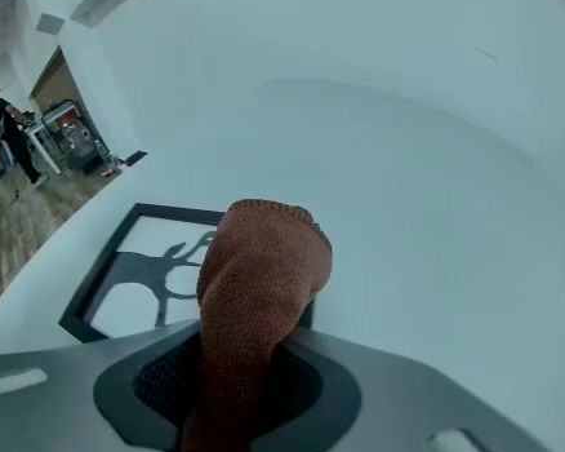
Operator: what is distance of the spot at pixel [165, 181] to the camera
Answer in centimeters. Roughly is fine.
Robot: Depth: 22 cm.
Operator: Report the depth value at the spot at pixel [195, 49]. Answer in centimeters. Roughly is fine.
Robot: That's 67 cm.
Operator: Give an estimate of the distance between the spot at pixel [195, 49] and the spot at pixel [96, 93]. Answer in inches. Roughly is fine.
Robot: Estimated: 40 in.
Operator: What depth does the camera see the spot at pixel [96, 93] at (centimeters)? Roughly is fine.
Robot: The camera is 87 cm from the spot at pixel [96, 93].
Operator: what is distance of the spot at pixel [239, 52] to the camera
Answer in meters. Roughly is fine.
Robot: About 0.65 m.
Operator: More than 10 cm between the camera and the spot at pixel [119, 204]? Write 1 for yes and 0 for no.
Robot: 1
